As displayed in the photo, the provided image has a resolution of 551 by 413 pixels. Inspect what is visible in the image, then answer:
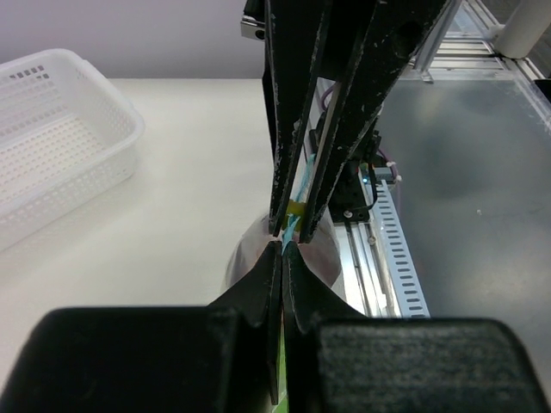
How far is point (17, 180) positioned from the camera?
511 millimetres

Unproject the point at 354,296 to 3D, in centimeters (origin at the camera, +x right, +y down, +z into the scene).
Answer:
(10.2, 12.2, 45.9)

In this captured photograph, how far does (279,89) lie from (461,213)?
1.740 feet

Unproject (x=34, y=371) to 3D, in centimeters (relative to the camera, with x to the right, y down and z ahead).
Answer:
(-2.3, 1.5, 3.1)

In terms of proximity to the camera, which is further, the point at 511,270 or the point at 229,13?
the point at 229,13

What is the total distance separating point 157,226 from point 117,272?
0.083 meters

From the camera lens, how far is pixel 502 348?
0.103ft

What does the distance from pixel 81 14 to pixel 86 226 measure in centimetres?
39.6

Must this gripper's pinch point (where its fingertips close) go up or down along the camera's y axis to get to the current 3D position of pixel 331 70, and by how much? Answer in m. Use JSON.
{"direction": "up", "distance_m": 0.063}

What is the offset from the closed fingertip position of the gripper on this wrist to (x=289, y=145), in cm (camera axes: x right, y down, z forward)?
(0.2, -4.1, -3.1)

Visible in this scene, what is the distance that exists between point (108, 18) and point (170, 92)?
0.532ft

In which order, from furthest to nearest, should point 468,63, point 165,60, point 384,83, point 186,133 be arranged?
point 468,63 > point 165,60 > point 186,133 > point 384,83

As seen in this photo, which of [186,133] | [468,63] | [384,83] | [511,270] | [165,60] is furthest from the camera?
[468,63]

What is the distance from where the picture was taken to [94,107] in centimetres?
55.2

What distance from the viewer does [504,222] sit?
1.777 ft

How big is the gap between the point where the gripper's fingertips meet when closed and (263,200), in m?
0.387

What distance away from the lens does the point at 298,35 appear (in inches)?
3.94

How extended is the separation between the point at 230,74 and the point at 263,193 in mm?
329

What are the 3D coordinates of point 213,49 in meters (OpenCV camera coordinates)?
(-0.134, -0.317, 0.672)

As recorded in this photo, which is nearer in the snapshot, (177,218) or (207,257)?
(207,257)

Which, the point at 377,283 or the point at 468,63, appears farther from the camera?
the point at 468,63

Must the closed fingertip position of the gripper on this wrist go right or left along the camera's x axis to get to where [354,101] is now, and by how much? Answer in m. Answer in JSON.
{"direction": "right", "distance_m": 0.023}

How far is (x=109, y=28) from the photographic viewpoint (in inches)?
24.36

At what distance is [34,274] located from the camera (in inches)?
17.26

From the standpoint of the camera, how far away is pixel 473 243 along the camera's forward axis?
517 mm

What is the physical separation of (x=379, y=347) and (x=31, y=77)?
682 mm

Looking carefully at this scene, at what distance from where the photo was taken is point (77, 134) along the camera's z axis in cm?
57.1
